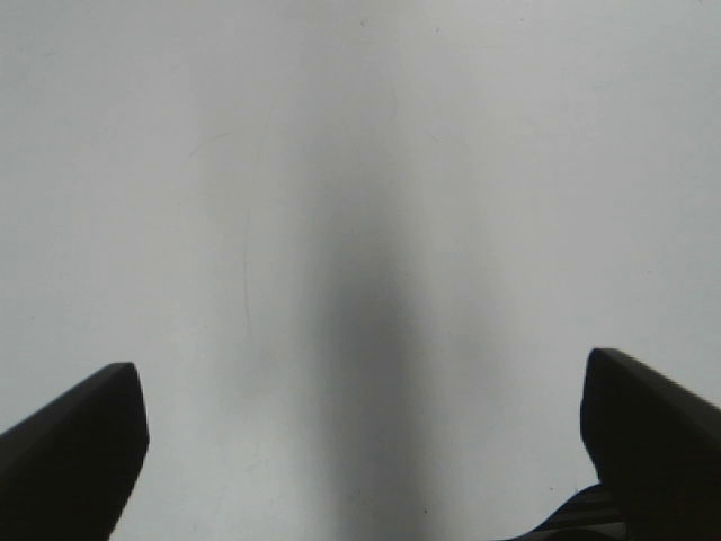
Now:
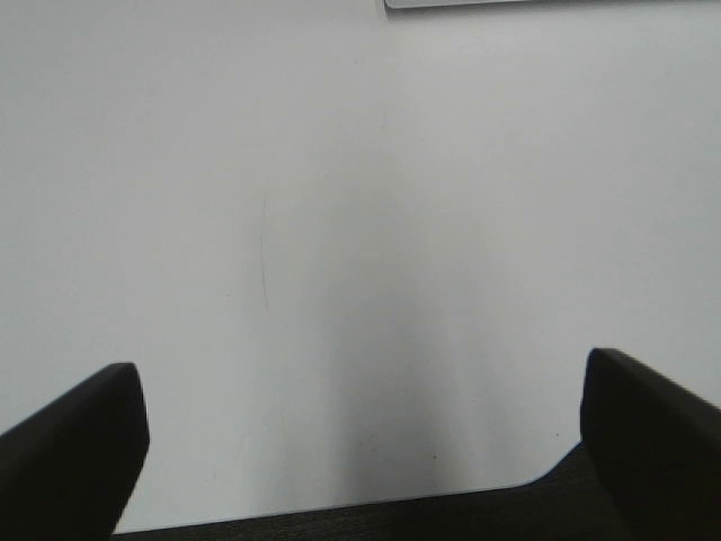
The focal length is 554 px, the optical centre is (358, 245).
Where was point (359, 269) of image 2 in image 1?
[355, 301]
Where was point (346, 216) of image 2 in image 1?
[342, 236]
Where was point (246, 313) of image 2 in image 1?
[227, 350]
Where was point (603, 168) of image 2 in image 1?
[630, 189]
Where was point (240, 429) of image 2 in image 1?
[222, 481]
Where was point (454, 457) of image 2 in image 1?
[446, 511]
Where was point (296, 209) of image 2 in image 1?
[285, 224]
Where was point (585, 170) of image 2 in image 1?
[610, 191]
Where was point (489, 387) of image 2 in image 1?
[487, 437]
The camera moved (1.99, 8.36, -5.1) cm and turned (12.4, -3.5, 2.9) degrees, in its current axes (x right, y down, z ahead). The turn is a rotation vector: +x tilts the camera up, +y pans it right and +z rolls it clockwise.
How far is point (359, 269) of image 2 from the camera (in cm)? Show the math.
In image 1: (355, 301)
Lens distortion: small
With the camera's turn undone = (355, 301) rotated by (-12.4, 3.5, -2.9) degrees = (396, 426)
Disparity in y = 426 - 269 = 157 px
Pixels from centre = 426 - 245 = 181 px
Depth = (focal length * move down - pixels from centre * move ahead) / disparity = (554 * 8.36 - 181 * (-5.1)) / 157 = (4631.44 - (-923.1)) / 157 = 5554.54 / 157 = 35.4 cm
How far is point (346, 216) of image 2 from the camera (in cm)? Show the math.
In image 1: (342, 236)
Lens distortion: small
With the camera's turn undone = (342, 236) rotated by (-12.4, 3.5, -2.9) degrees = (379, 357)
Disparity in y = 357 - 216 = 141 px
Pixels from centre = 357 - 245 = 112 px
Depth = (focal length * move down - pixels from centre * move ahead) / disparity = (554 * 8.36 - 112 * (-5.1)) / 141 = (4631.44 - (-571.2)) / 141 = 5202.64 / 141 = 36.9 cm
